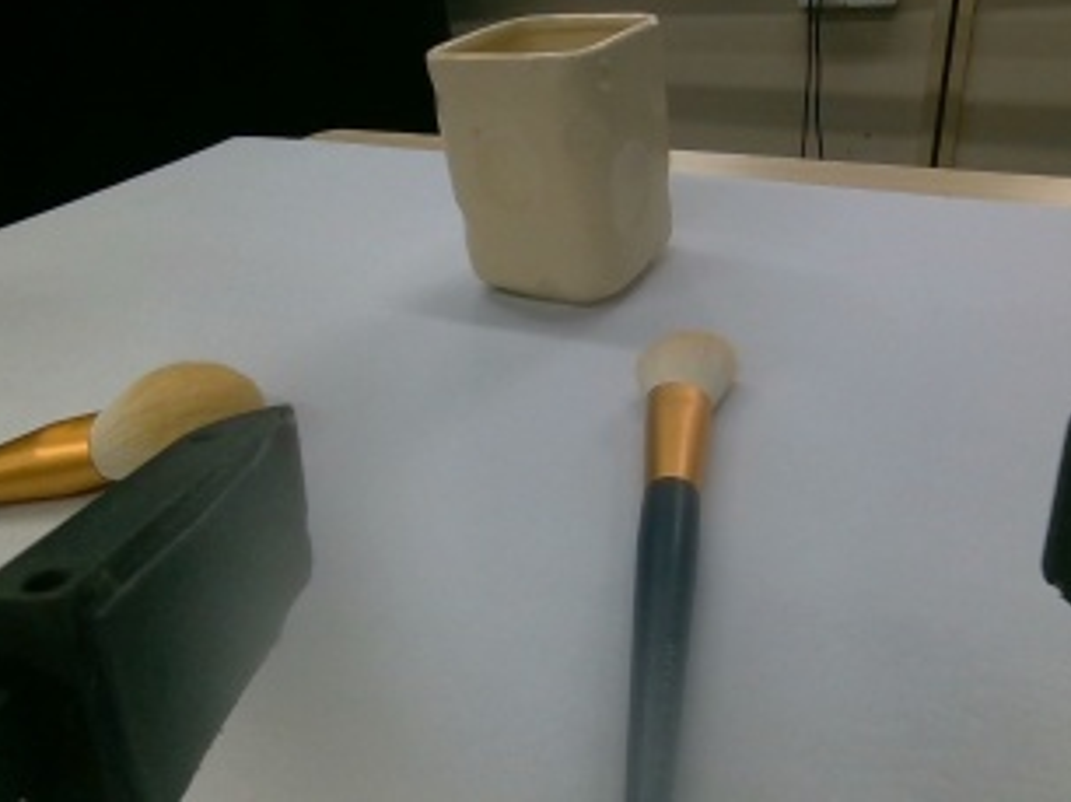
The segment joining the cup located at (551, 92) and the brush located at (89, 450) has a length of 20.6cm.
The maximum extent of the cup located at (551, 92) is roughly 13.6cm.
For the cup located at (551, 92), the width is 9.5cm.
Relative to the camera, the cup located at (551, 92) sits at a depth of 28.6cm.
